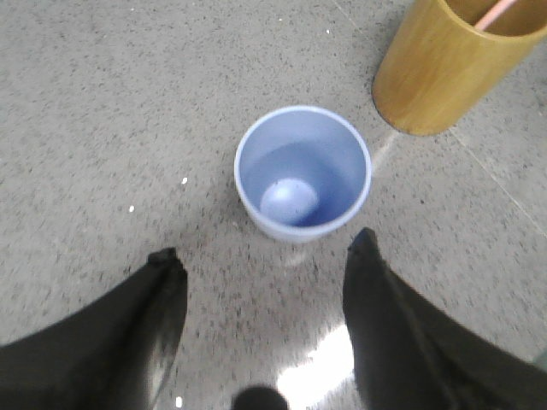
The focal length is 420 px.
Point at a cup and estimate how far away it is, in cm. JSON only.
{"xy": [302, 170], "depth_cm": 32.2}
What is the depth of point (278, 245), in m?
0.329
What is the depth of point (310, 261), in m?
0.327
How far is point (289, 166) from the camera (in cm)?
32.0
